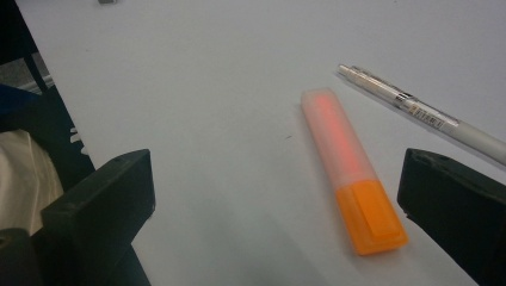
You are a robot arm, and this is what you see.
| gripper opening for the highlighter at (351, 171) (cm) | 3 |
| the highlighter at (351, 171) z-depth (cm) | 15 |
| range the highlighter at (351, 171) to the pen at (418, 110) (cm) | 8 |
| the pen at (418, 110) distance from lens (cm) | 19 |
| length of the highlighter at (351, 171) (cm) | 11 |
